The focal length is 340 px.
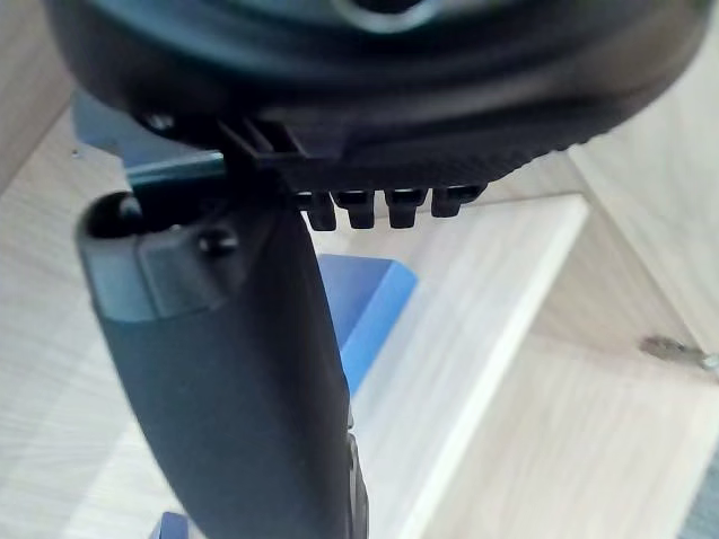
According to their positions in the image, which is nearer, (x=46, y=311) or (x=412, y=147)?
(x=412, y=147)

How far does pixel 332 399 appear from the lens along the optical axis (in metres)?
0.070

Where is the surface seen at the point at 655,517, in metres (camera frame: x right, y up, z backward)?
(0.359, -0.301, -0.392)

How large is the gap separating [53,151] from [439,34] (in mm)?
490

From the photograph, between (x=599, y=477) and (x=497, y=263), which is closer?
(x=497, y=263)

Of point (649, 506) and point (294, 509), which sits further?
point (649, 506)

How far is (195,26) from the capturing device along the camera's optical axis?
3.9 cm

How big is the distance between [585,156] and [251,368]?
20.8cm

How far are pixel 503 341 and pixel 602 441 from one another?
0.381 meters

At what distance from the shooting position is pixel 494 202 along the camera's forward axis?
273mm

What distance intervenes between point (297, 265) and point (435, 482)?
0.207 m

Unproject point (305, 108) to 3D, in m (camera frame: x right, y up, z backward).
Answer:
(-0.007, 0.022, -0.046)

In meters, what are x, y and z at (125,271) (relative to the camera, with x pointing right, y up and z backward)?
(-0.030, 0.000, -0.044)

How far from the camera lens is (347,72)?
41 millimetres

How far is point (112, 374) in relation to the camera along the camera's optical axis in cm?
41.9

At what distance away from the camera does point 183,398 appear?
0.050 metres

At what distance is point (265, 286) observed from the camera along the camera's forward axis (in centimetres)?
5.3

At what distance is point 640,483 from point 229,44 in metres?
0.603

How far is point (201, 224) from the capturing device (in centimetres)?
4.6

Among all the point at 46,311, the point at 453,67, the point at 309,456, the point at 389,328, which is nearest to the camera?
the point at 453,67

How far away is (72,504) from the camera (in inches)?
16.12

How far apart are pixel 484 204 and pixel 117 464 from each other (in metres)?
0.529

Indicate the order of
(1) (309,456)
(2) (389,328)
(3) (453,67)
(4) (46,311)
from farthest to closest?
(4) (46,311) > (2) (389,328) > (1) (309,456) > (3) (453,67)
